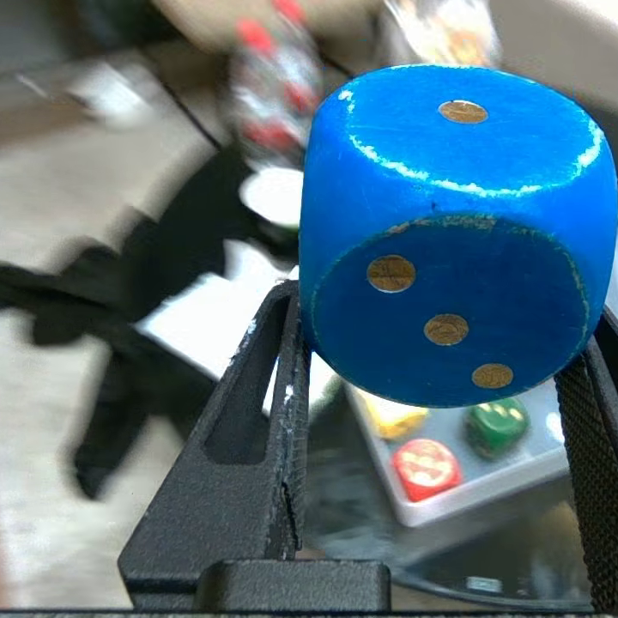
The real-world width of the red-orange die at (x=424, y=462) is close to 5.3 centimetres.
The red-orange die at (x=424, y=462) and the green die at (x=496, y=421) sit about 8.0 centimetres from each other.
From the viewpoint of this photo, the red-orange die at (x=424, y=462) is 50.3 centimetres away.
